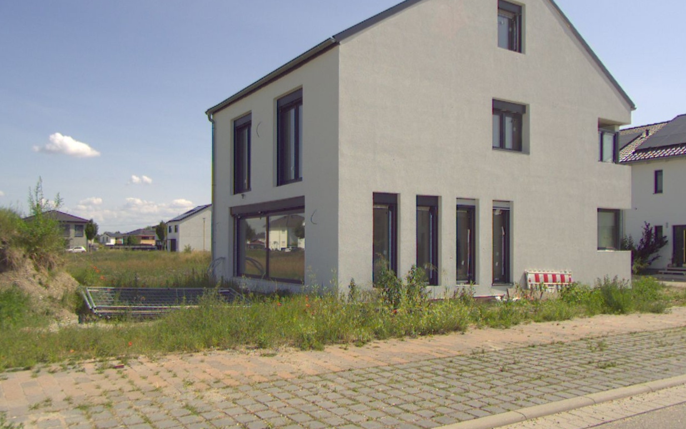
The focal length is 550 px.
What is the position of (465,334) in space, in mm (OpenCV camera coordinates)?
(1809, 1723, 8369)

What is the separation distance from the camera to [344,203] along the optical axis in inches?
512

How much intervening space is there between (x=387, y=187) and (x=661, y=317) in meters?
6.18

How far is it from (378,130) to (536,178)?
6059mm

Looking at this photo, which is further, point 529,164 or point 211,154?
point 211,154

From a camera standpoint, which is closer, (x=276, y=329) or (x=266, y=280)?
(x=276, y=329)

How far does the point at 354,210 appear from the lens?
13.2m

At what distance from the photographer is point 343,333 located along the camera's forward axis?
25.2ft

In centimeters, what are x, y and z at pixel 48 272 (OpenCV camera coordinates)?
(-633, 119, 1109)

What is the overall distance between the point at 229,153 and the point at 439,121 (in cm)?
717

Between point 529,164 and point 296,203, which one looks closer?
point 296,203

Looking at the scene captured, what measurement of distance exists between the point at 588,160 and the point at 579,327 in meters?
10.8

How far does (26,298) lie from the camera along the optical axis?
31.4 ft

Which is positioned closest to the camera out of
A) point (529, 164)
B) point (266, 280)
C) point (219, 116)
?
point (266, 280)

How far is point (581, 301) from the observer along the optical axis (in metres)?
12.5

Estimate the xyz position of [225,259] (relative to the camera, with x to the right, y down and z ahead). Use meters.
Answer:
(-3.97, 1.45, 18.14)

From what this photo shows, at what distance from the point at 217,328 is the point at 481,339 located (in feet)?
12.0

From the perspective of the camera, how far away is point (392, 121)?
1398cm

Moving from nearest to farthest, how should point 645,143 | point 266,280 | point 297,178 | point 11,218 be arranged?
point 11,218 → point 297,178 → point 266,280 → point 645,143

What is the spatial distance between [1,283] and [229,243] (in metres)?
9.00

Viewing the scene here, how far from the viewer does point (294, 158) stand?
1505 cm

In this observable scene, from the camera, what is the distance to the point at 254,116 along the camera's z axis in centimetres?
1657

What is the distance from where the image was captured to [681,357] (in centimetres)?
710
